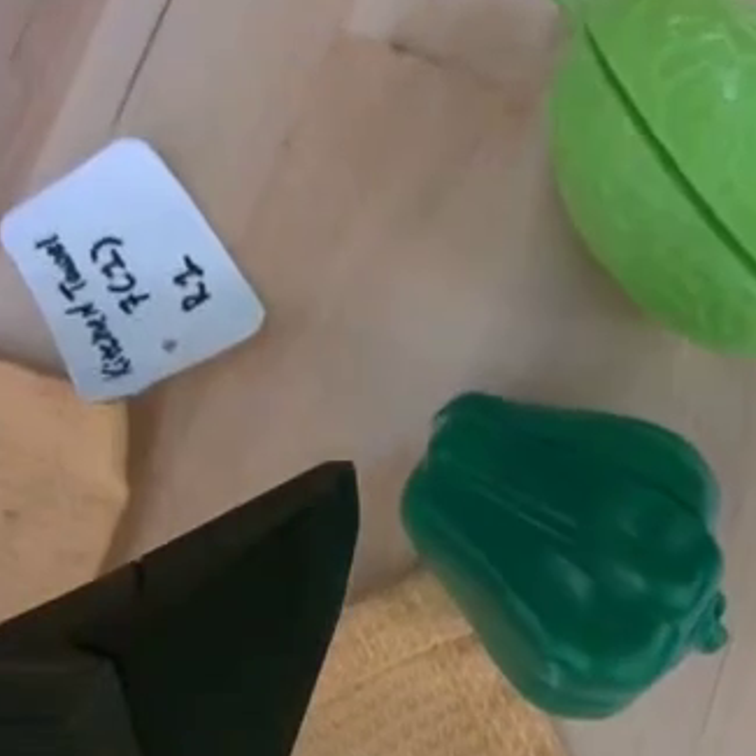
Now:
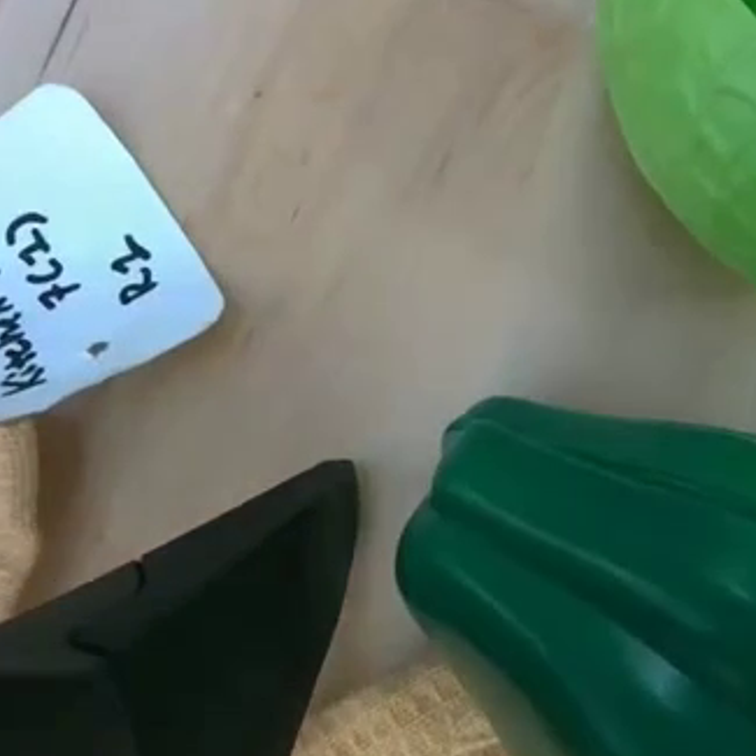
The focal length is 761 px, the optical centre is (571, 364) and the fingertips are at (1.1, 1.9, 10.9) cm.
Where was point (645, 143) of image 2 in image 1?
[580, 212]
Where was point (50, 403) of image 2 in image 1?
[138, 388]
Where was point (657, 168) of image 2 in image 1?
[588, 231]
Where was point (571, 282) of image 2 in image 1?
[522, 301]
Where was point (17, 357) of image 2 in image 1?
[108, 350]
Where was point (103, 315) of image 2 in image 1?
[170, 319]
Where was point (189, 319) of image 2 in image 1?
[237, 325]
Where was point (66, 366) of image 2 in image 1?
[147, 359]
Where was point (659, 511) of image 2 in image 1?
[579, 473]
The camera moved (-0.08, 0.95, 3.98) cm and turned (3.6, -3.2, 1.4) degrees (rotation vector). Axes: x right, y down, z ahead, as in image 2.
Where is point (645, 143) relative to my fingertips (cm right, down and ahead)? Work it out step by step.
Same point in image 1: (580, 212)
Lens distortion: small
Corrected for the turn = (580, 212) rotated by (-3.6, 3.2, -1.4) degrees = (619, 260)
Shift in y = 260 - 143 = 117 px
Pixels from centre = 260 - 364 = -104 px
Depth = (focal length × move down - pixels from centre × move ahead) / shift = (761 × 0.95 - (-104) × 3.98) / 117 = (722.95 - (-413.92)) / 117 = 1136.87 / 117 = 9.7 cm
Right of the camera = (x - centre x) × depth / focal length = (645 - 571) × 9.7 / 761 = 0.9 cm
Down from the camera = (y - centre y) × depth / focal length = (143 - 364) × 9.7 / 761 = -2.8 cm
Offset = (right, down, depth) - fingertips = (0.9, -2.8, 9.7) - (1.1, 1.9, 10.9) = (-0.2, -4.7, -1.2) cm
Between the fingers? no
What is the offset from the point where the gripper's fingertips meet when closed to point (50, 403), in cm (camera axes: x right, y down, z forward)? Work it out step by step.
Same point in image 1: (138, 388)
Lens distortion: small
Corrected for the turn = (138, 388) rotated by (-3.6, 3.2, -1.4) degrees = (192, 444)
Shift in x = 192 - 50 = 142 px
Pixels from centre = 192 - 571 = -379 px
Depth = (focal length × move right - pixels from centre × move ahead) / shift = (761 × (-0.08) - (-379) × 3.98) / 142 = (-60.88 - (-1508.42)) / 142 = 1447.54 / 142 = 10.2 cm
Right of the camera = (x - centre x) × depth / focal length = (50 - 571) × 10.2 / 761 = -7.0 cm
Down from the camera = (y - centre y) × depth / focal length = (403 - 364) × 10.2 / 761 = 0.5 cm
Offset = (right, down, depth) - fingertips = (-7.0, 0.5, 10.2) - (1.1, 1.9, 10.9) = (-8.1, -1.4, -0.7) cm
Between the fingers? no
